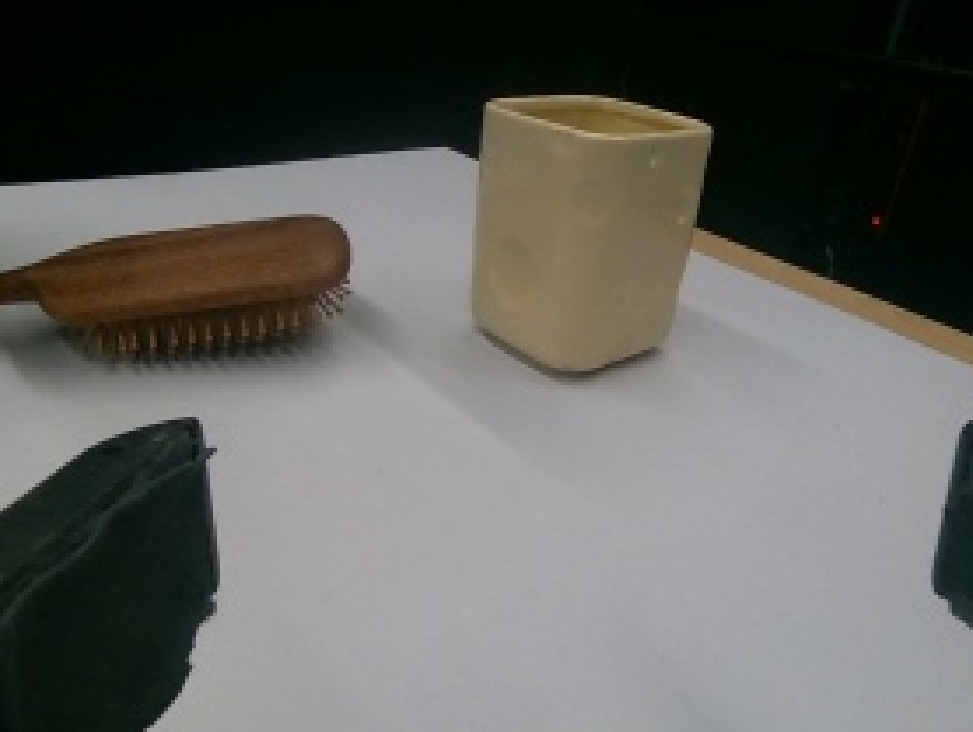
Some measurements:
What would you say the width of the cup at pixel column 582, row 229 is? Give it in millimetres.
Around 97 millimetres across.
